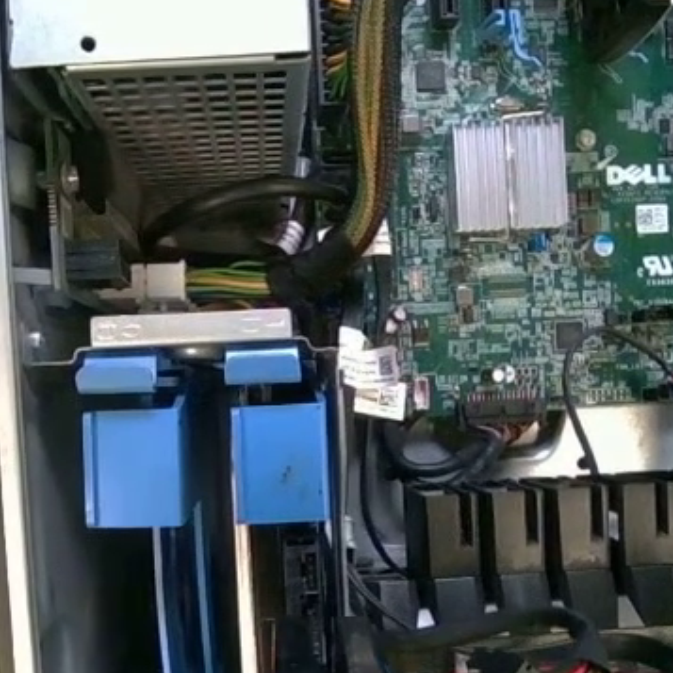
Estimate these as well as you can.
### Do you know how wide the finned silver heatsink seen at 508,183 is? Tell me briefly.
roughly 0.045 m

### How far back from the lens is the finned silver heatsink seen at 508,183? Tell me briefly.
About 0.291 m.

